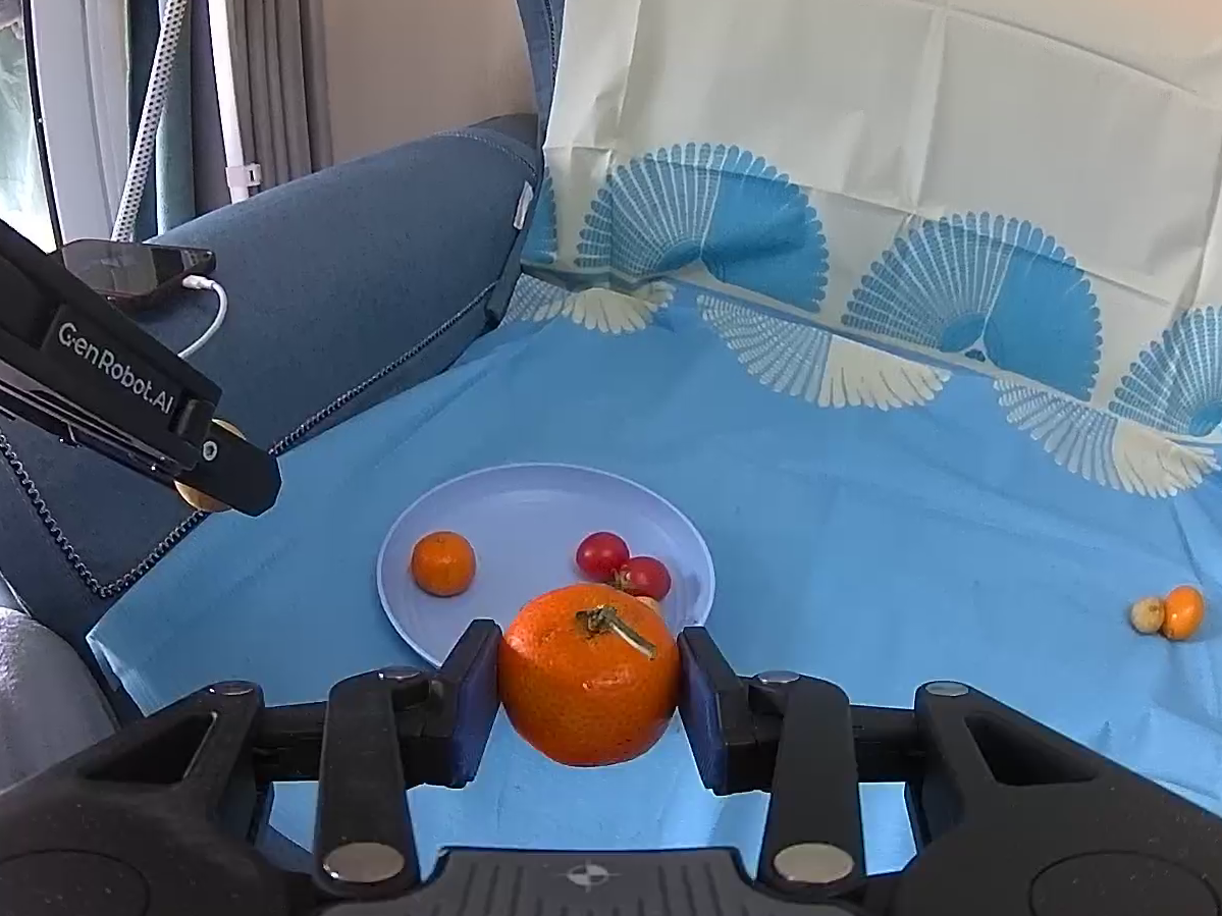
Q1. what depth is the large orange at (590, 697) at
I need it in mm.
A1. 115

Q2. distance from the large orange at (590, 697) to the plate at (523, 518)? I need it in mm.
A2. 381

Q3. Judging by the image, how wide do you think the large orange at (590, 697) is? I need it in mm.
A3. 29

Q4. From the camera, how far is the plate? I need it in mm.
A4. 493

